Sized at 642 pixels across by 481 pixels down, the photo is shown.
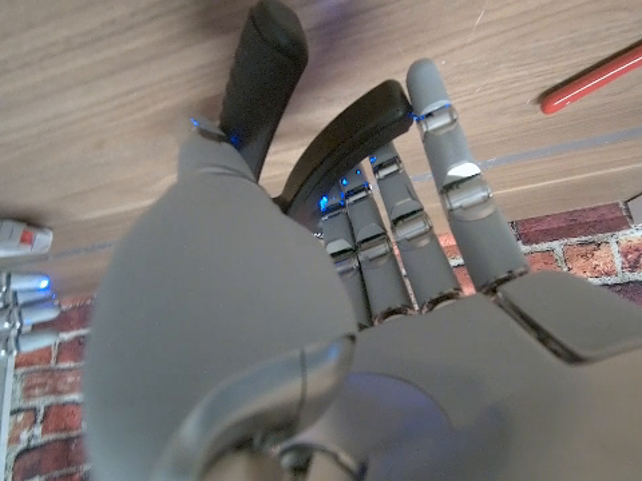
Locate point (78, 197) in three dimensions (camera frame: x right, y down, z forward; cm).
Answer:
(-23.7, -3.9, 32.4)

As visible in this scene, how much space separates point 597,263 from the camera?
1.578 ft

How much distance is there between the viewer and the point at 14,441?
2.472ft

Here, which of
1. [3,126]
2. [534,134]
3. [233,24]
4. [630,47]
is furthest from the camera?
[534,134]

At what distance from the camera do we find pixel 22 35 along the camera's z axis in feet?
0.552

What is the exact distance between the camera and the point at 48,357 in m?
0.799

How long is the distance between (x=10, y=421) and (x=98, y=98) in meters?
0.932

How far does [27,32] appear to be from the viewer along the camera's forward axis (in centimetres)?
16.7

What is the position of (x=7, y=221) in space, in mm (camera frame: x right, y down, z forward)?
(-330, -18, 357)

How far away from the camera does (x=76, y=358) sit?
0.785 m

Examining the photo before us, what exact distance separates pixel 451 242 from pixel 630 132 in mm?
308

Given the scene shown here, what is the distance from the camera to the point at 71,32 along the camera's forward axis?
168 mm

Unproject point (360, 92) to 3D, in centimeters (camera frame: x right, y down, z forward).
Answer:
(2.9, -9.7, 21.4)

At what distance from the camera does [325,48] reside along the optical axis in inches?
7.09

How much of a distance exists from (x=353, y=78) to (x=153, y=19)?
11.3cm

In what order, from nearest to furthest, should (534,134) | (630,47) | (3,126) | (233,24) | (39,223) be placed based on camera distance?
(233,24)
(630,47)
(3,126)
(534,134)
(39,223)

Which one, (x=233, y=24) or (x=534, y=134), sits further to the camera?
(x=534, y=134)

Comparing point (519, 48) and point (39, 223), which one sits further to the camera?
point (39, 223)

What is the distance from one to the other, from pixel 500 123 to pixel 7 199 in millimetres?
469

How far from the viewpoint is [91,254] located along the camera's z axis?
493 millimetres

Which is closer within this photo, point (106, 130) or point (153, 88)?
point (153, 88)

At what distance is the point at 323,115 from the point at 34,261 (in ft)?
1.687

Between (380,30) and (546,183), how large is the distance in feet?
1.179
